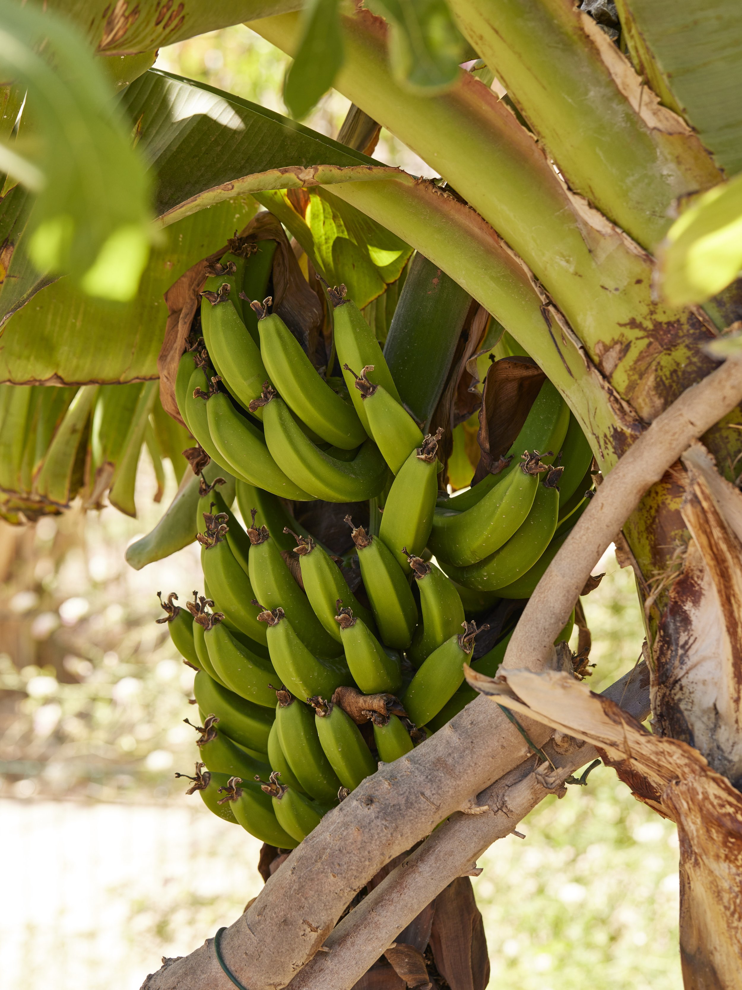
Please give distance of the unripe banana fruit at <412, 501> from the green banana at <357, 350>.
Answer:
About 14 cm.
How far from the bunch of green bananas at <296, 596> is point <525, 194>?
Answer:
About 40 cm.
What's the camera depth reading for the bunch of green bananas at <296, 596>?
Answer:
About 97 cm.
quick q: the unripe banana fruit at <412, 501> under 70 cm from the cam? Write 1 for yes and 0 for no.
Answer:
0
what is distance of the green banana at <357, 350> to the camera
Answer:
About 92 cm.
